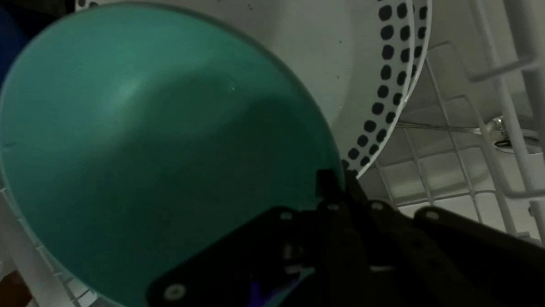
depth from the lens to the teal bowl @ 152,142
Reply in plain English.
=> Depth: 0.218 meters.
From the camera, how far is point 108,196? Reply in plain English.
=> Its depth is about 0.213 meters.
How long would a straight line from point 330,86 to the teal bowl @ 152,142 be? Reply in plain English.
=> My estimate is 0.127 meters.
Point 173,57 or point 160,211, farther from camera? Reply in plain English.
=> Point 160,211 lies farther out.
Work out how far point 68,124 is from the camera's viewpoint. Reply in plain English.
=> Close to 0.192 meters.
